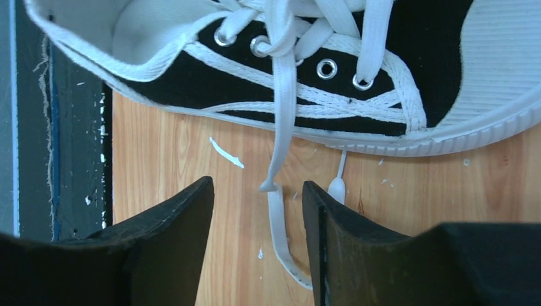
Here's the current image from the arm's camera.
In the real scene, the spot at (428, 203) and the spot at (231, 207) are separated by 12.0 centimeters, point to point.
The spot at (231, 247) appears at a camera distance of 18.9 centimeters.
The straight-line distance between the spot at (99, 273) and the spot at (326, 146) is 12.1 centimeters.
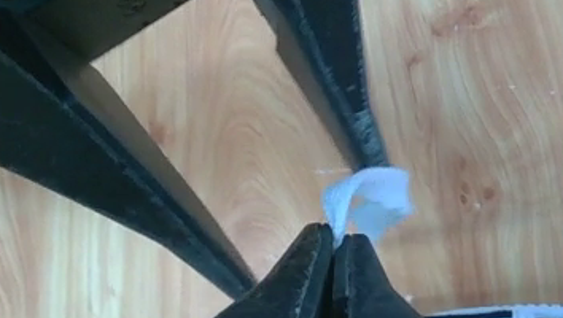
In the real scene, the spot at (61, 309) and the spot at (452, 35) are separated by 23.9 centimeters, point to point.
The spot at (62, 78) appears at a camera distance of 12.8 centimeters.
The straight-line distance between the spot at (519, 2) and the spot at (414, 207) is 11.5 centimeters.
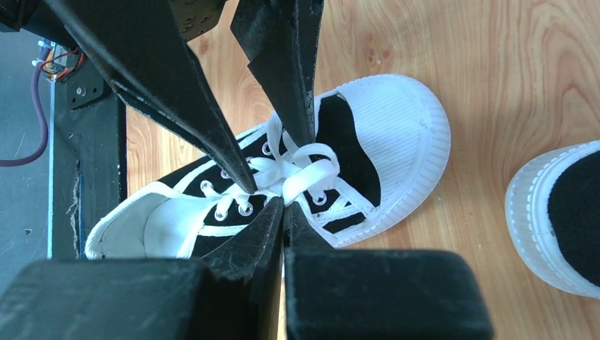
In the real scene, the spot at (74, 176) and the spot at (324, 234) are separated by 33.1 centimeters, point to point.
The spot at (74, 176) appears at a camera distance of 35.7 centimeters.
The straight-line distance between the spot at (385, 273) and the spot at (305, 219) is 8.2 centimeters.
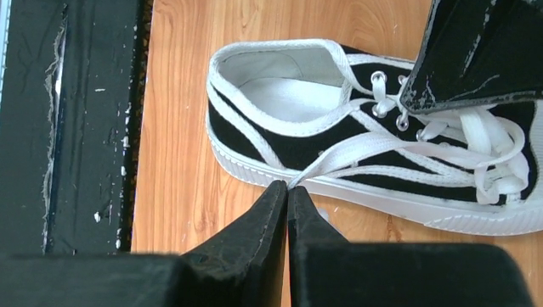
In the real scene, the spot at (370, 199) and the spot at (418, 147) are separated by 4.8 centimeters, point to point.
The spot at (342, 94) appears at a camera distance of 20.3 centimeters.
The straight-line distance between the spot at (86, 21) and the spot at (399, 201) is 29.5 centimeters.
